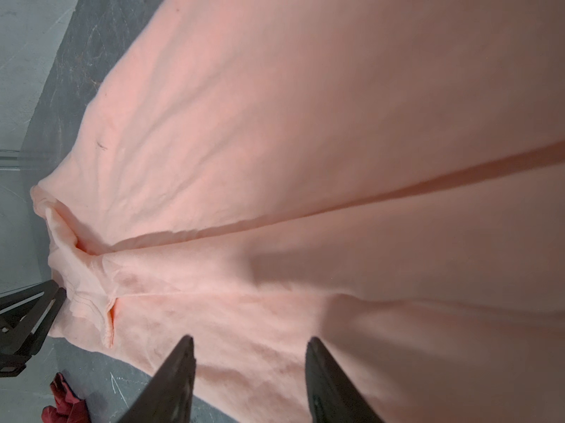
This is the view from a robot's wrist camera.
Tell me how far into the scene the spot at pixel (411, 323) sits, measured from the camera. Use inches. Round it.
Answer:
4 in
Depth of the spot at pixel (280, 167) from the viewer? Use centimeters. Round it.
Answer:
11 cm
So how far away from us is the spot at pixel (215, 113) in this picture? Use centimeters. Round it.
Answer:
12 cm
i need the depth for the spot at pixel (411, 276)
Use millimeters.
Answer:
90 mm
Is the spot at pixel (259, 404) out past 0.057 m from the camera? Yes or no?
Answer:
Yes
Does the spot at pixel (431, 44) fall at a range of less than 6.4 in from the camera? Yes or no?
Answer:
Yes
